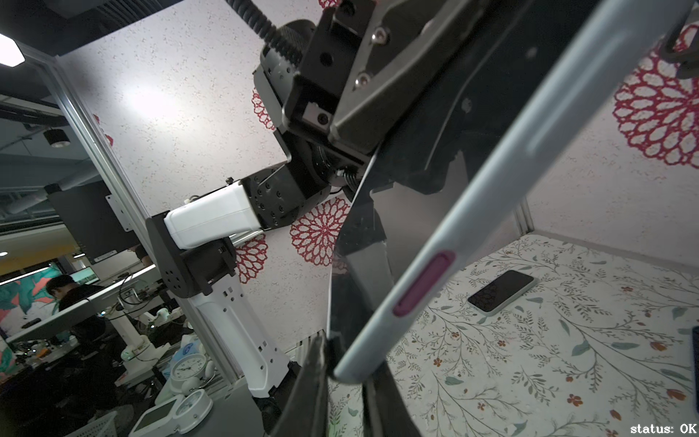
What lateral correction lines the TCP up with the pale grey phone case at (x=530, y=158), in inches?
1.2 inches right
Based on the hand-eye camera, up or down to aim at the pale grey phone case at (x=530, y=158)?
up
